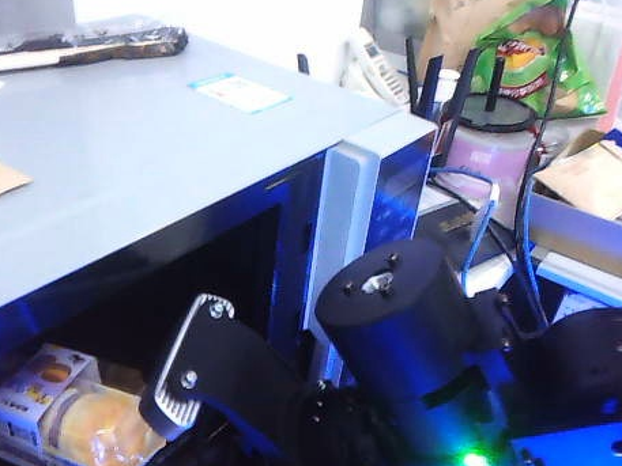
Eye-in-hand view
Distance from camera to the spot at (325,6): does it exceed 250 centimetres?
a. No
b. Yes
=> a. No
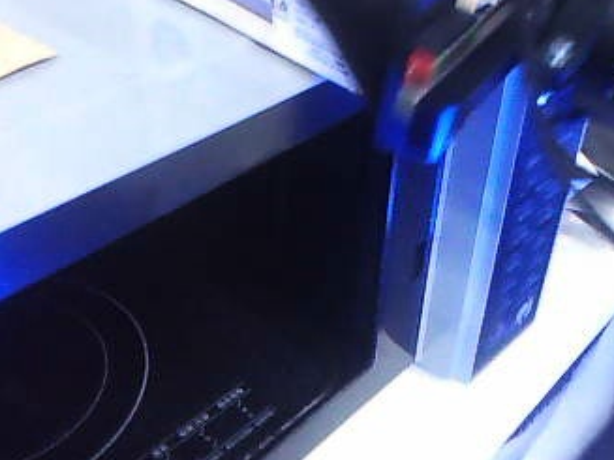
Distance from camera to the spot at (316,331): does it exceed 30 centimetres?
a. Yes
b. No
=> a. Yes
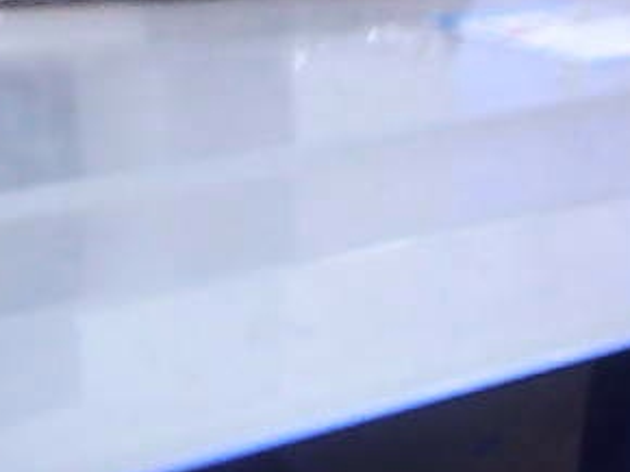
Distance from camera to the spot at (220,153): does it exceed 10 centimetres?
a. Yes
b. No
=> a. Yes
